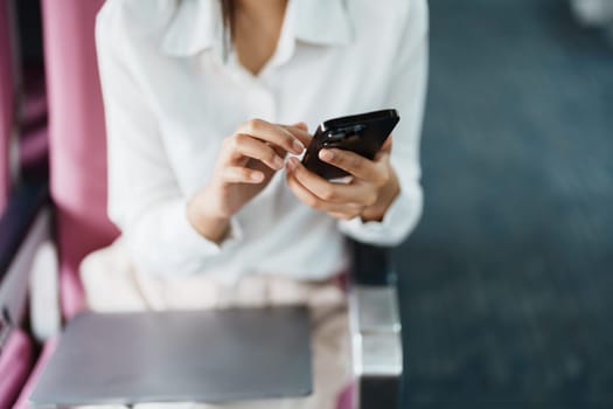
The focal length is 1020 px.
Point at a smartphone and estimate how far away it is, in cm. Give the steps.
Position in the image: (349, 139)
Opposite edges: (302, 164), (397, 113)
Span in the image = √((397 − 302)² + (164 − 113)²) = 108 px
True span ≈ 12.5 cm
Distance = focal length × true span ÷ span in the image = 1020 × 12.5 ÷ 108 = 118.1 cm
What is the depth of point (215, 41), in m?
1.34
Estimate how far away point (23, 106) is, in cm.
164.3
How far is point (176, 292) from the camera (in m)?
1.59
